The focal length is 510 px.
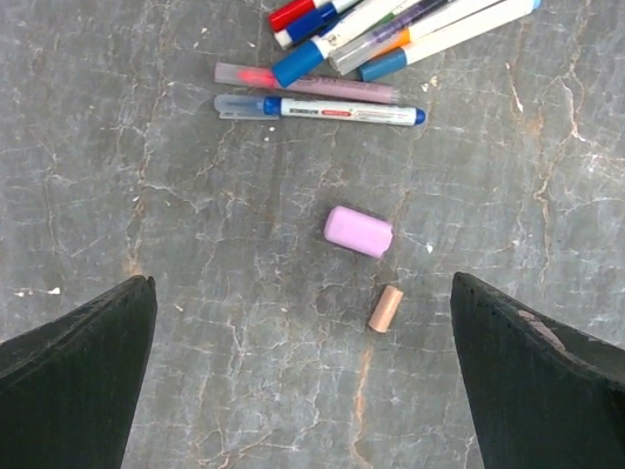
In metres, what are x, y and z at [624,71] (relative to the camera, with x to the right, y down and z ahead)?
(0.205, -0.108, 0.331)

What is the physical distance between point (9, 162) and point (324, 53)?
0.724ft

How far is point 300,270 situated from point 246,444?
5.12 inches

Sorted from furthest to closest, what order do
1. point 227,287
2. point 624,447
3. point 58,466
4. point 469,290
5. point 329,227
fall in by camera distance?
1. point 227,287
2. point 329,227
3. point 469,290
4. point 58,466
5. point 624,447

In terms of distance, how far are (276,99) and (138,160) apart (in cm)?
10.1

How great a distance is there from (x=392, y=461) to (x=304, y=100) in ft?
0.843

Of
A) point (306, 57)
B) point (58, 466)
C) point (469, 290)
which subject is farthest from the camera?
point (306, 57)

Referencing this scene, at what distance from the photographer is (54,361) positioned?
0.292 ft

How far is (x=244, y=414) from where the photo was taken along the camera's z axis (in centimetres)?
35.7

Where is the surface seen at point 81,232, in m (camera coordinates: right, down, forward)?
(-0.156, -0.002, 0.340)

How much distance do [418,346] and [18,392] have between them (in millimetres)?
303

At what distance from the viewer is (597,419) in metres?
0.074

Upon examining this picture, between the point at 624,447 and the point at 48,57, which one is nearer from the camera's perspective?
the point at 624,447

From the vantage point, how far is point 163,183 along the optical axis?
1.106 feet

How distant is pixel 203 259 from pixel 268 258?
0.044m

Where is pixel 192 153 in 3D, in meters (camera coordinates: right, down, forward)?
(-0.080, -0.054, 0.335)

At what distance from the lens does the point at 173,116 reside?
1.089ft

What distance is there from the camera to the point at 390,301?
341 millimetres

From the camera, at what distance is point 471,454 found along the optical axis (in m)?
0.362

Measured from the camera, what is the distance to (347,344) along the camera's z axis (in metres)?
0.352

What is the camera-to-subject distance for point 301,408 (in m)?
0.357

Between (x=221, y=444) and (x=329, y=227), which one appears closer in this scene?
(x=329, y=227)

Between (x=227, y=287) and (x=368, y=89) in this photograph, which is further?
(x=227, y=287)
